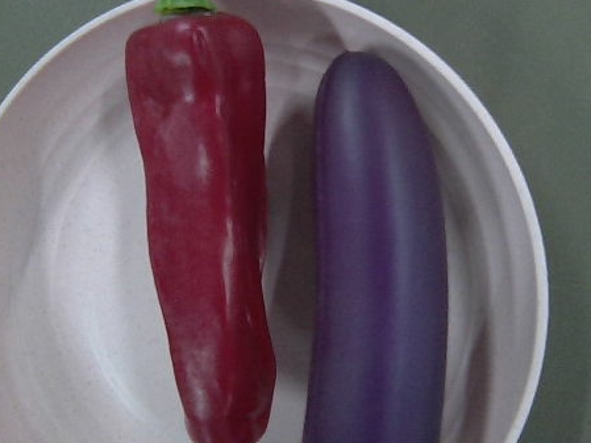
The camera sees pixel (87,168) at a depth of twenty-three centimetres.
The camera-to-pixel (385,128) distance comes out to seventeen centimetres.
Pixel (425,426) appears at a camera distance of sixteen centimetres.
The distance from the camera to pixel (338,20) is nineteen centimetres.
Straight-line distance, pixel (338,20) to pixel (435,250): eight centimetres.
